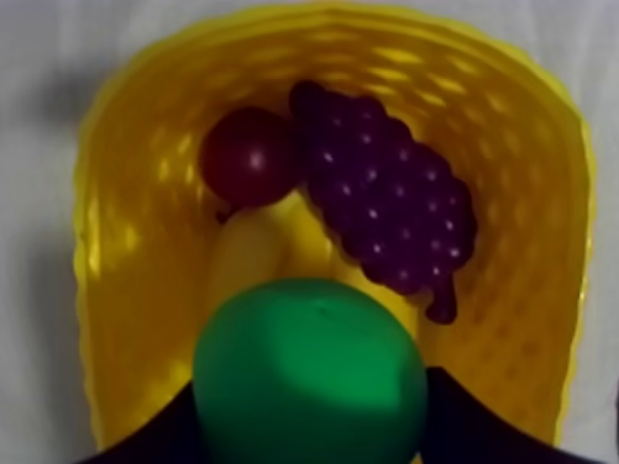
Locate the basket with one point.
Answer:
[560,247]

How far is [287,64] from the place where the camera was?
0.212m

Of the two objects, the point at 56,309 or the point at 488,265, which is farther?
the point at 56,309

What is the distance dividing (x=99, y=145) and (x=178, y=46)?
5.3cm

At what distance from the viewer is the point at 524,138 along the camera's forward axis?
0.630 ft

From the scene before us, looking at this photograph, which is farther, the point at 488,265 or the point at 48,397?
the point at 48,397

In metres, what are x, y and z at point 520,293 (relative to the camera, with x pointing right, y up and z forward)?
(0.098, -0.028, 0.205)

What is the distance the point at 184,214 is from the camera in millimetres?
253

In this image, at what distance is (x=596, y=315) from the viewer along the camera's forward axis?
11.23 inches

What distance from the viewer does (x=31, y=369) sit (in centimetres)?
32.0

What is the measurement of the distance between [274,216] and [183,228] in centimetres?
5.0

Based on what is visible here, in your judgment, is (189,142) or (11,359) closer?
(189,142)

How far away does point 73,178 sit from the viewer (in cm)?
29.2

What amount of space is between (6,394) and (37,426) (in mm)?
38

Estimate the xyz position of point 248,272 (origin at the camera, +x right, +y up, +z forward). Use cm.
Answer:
(-3.2, -2.1, 25.3)

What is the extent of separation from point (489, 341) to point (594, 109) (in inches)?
6.89

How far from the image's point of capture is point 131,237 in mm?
214

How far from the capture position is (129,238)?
0.212m
